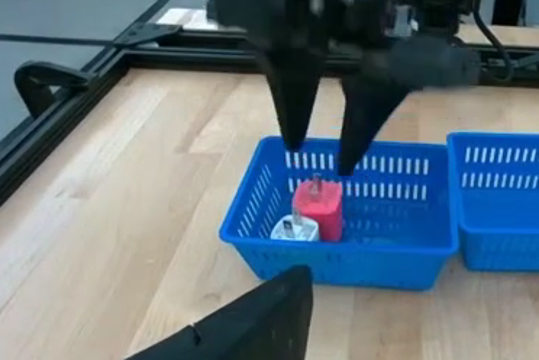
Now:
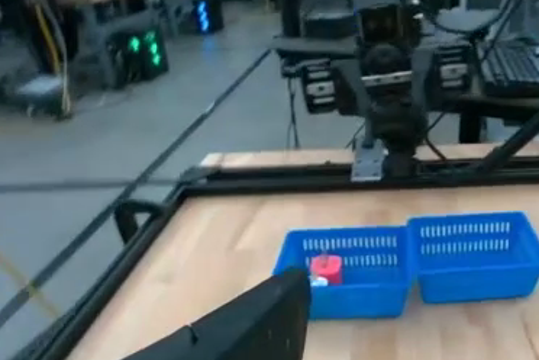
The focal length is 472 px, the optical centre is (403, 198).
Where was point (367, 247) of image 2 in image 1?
[383, 171]
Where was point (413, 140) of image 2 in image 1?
[455, 12]
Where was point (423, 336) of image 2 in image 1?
[464, 327]
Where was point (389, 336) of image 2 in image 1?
[410, 317]
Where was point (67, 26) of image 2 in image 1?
out of view
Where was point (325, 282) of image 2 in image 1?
[315, 228]
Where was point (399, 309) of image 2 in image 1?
[429, 282]
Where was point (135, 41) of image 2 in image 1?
out of view
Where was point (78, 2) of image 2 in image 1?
out of view
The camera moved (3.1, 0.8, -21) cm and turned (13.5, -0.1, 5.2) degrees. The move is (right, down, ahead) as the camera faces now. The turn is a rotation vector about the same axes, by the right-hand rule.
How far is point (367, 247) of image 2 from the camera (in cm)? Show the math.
In image 1: (383, 171)
Lens distortion: small
Without the rotation = (383, 171) rotated by (-13.5, 0.1, -5.2) degrees = (386, 285)
Shift in y = 285 - 247 = 38 px
Pixels from centre = 285 - 198 = 87 px
Depth = (focal length * move down - pixels from centre * move ahead) / shift = (472 * 0.8 - 87 * (-21)) / 38 = (377.6 - (-1827)) / 38 = 2204.6 / 38 = 58.0 cm
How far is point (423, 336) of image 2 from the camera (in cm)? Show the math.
In image 1: (464, 327)
Lens distortion: small
Without the rotation = (464, 327) rotated by (-13.5, 0.1, -5.2) degrees = (489, 450)
Shift in y = 450 - 336 = 114 px
Pixels from centre = 450 - 198 = 252 px
Depth = (focal length * move down - pixels from centre * move ahead) / shift = (472 * 0.8 - 252 * (-21)) / 114 = (377.6 - (-5292)) / 114 = 5669.6 / 114 = 49.7 cm
